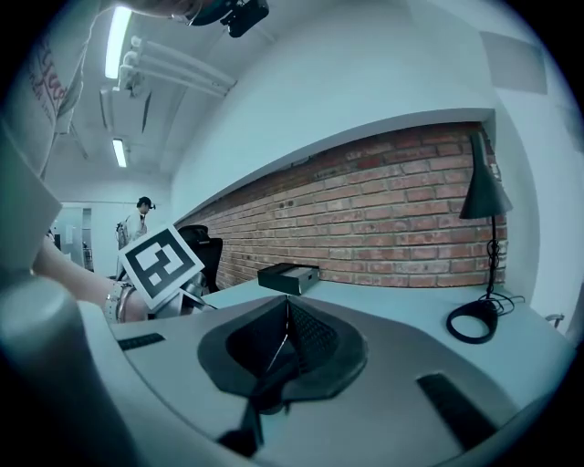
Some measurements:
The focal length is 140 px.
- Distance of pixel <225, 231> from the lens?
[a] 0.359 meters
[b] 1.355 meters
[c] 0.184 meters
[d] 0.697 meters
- b
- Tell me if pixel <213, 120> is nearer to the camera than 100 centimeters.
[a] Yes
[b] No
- b
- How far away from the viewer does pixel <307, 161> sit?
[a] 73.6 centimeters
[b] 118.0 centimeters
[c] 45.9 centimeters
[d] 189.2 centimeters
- a
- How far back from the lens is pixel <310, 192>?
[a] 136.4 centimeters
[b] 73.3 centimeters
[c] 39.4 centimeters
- b
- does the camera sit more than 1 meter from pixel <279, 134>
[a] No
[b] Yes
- a
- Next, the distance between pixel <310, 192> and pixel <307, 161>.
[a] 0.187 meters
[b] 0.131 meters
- a
